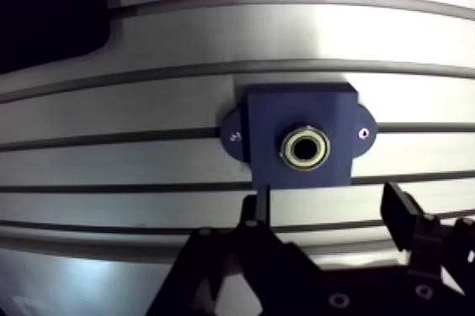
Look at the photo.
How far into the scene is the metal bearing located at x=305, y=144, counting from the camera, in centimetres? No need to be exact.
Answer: Somewhere near 23 centimetres.
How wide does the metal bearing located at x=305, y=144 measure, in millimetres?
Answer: It's about 32 millimetres across.
